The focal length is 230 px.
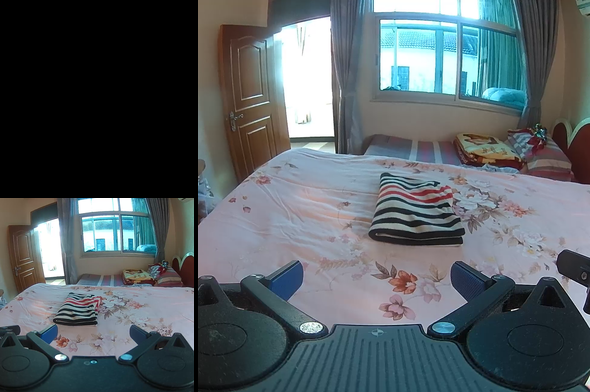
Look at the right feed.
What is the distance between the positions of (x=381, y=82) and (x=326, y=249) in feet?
6.886

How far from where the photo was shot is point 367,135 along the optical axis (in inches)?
88.10

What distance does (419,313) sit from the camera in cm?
36.1

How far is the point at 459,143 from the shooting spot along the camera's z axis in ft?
6.195

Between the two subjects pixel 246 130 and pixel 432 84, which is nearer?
pixel 246 130

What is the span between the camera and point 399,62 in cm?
205.4

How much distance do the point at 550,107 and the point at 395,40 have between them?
69.10 inches

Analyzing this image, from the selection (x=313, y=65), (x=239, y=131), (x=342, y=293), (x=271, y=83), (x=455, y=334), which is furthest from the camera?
(x=313, y=65)

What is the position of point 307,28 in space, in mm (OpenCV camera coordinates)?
(-1287, -2661, 2613)

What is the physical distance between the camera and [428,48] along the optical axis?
1.937 m

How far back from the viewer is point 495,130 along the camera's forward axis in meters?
2.063

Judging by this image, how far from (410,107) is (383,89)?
35.5 centimetres

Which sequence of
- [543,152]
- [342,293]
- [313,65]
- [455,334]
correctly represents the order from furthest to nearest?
[313,65] → [543,152] → [342,293] → [455,334]

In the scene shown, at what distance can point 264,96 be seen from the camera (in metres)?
1.930

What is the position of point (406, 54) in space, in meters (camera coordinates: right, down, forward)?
(0.154, -1.466, 1.999)

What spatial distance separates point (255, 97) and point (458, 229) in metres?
2.267

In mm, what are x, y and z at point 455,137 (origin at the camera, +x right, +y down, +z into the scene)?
(612, -585, 2143)

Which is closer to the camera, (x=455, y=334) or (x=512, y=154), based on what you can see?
(x=455, y=334)

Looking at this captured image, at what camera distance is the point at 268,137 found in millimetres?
2105

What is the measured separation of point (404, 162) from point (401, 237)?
43.8 centimetres

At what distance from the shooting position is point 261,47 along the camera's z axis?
1646mm

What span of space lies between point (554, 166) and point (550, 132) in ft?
2.637

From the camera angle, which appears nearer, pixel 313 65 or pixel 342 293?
pixel 342 293
